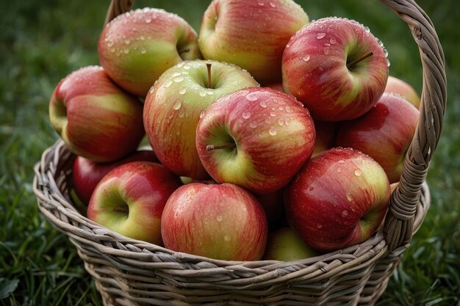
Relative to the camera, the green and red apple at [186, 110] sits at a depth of 21 inches.
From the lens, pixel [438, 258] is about 27 inches away.
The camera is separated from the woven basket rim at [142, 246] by 20 inches.
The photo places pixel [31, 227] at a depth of 27 inches.
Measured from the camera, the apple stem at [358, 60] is 21 inches away.
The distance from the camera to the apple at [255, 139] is 20 inches.
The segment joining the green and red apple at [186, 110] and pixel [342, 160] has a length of 4 inches.
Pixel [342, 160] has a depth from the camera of 21 inches.
